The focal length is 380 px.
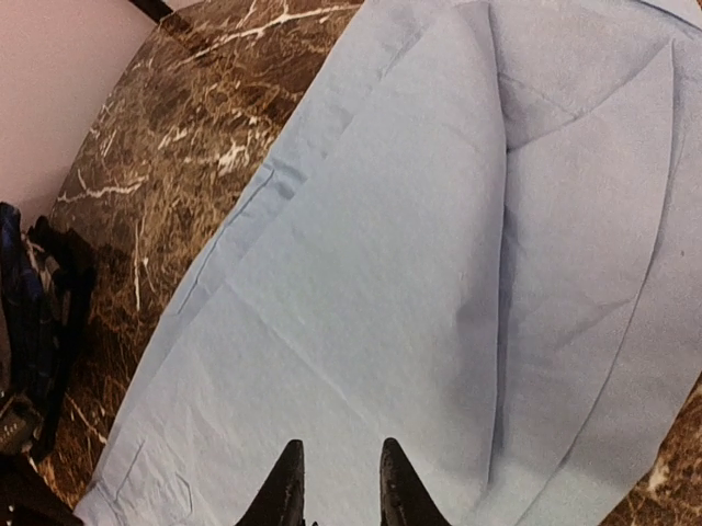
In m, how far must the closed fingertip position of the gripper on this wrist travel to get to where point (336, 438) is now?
0.07

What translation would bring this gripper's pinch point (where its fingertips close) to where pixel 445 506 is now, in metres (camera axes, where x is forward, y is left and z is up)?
(0.038, -0.044, -0.051)

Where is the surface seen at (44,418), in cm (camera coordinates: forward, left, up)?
(29.2, 31.7, -16.5)

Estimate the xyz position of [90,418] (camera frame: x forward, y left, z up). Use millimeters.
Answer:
(273, 231, -142)

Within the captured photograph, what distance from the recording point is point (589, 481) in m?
0.11

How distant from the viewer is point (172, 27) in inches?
17.54

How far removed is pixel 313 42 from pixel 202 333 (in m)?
0.24

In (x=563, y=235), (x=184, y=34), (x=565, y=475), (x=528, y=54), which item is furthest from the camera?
(x=184, y=34)

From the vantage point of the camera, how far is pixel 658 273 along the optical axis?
0.12m

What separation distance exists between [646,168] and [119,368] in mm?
377

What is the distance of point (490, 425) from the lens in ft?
0.44

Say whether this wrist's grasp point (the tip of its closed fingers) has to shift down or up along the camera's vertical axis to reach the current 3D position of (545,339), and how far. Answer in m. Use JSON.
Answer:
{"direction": "up", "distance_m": 0.021}

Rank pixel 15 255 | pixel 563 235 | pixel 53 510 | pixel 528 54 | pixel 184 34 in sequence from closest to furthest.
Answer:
pixel 563 235, pixel 528 54, pixel 53 510, pixel 15 255, pixel 184 34

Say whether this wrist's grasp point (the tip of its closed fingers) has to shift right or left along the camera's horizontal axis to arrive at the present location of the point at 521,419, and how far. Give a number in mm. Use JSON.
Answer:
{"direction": "right", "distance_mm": 72}

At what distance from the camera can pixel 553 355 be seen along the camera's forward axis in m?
0.13

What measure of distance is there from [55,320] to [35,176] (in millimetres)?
324

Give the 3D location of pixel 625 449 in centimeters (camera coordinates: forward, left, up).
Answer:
(10.7, -11.4, -7.4)

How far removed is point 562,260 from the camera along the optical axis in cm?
13.9

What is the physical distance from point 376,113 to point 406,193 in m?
0.06

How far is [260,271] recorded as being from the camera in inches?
8.20

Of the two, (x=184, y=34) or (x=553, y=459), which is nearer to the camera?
(x=553, y=459)

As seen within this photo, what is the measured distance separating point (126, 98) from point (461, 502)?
570 mm

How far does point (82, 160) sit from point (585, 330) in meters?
0.60

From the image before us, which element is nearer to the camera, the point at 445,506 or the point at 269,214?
the point at 445,506

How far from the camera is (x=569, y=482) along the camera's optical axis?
0.11 metres

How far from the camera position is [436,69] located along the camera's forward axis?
192 mm

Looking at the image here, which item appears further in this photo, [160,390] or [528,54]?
[160,390]
